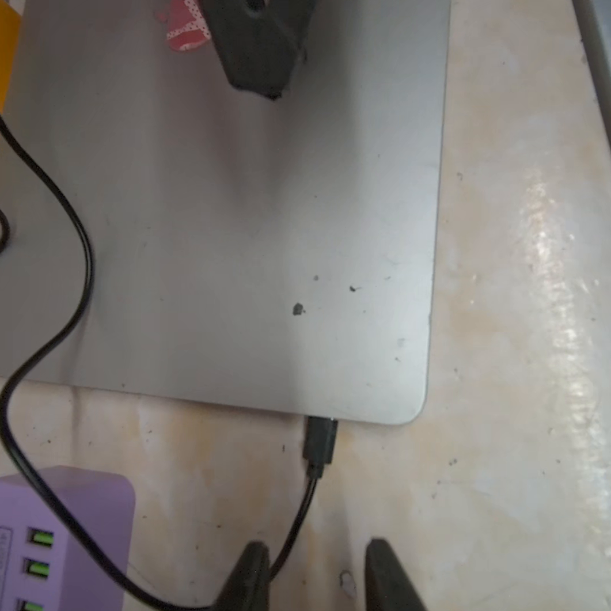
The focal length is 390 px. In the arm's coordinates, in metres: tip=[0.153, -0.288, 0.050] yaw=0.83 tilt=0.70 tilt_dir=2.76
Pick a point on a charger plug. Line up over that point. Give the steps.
Charger plug: at (320, 446)
Going straight down, the gripper lands at: (346, 517)
Gap right in the image ≈ -0.007 m
Gap up in the image ≈ 0.023 m
Image right, in the arm's axes = (cos(yaw), sin(yaw)) = (cos(0.83), sin(0.83)) = (0.675, 0.738)
Image up, in the arm's axes = (-sin(yaw), cos(yaw)) = (-0.738, 0.675)
Move = gap right · image right + gap up · image up = -0.007 · (0.675, 0.738) + 0.023 · (-0.738, 0.675) = (-0.022, 0.010) m
New position = tip + move = (0.153, -0.288) + (-0.022, 0.010) = (0.131, -0.278) m
Length of the move = √((-0.022)² + 0.010²) = 0.024 m
Lined up before the move (within 0.02 m)? 0.024 ≥ 0.02, so no
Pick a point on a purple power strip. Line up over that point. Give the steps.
Purple power strip: at (42, 575)
Going straight down, the gripper lands at: (346, 517)
Gap right in the image ≈ -0.101 m
Gap up in the image ≈ -0.017 m
Image right, in the arm's axes = (cos(yaw), sin(yaw)) = (cos(0.83), sin(0.83)) = (0.675, 0.738)
Image up, in the arm's axes = (-sin(yaw), cos(yaw)) = (-0.738, 0.675)
Move = gap right · image right + gap up · image up = -0.101 · (0.675, 0.738) + (-0.017) · (-0.738, 0.675) = (-0.056, -0.086) m
New position = tip + move = (0.153, -0.288) + (-0.056, -0.086) = (0.097, -0.374) m
Length of the move = √((-0.056)² + (-0.086)²) = 0.103 m
Lined up before the move (within 0.02 m)? 0.103 ≥ 0.02, so no
